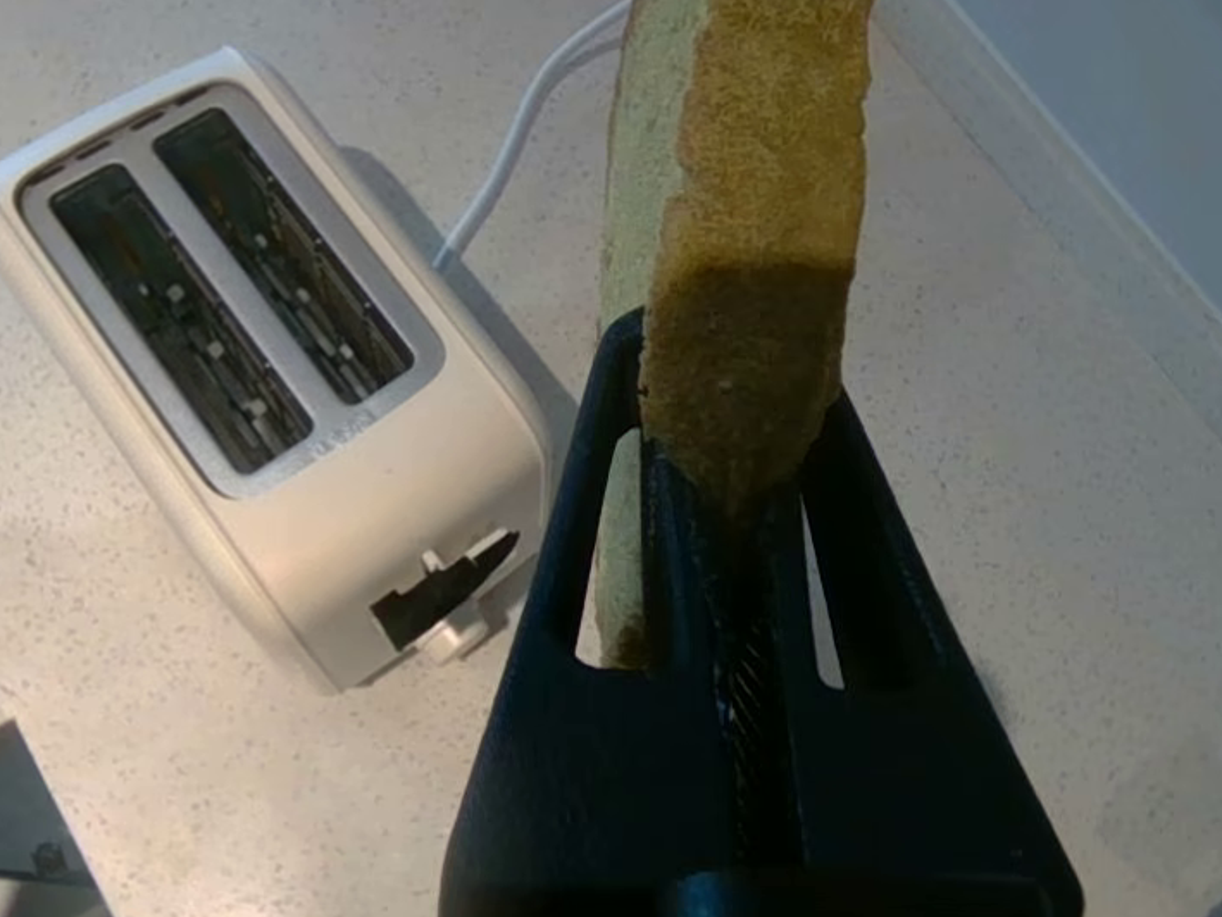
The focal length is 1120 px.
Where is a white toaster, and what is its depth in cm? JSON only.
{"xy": [299, 383], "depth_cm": 38.6}
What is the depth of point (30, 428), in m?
0.526
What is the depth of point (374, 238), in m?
0.406
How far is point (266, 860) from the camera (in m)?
0.475
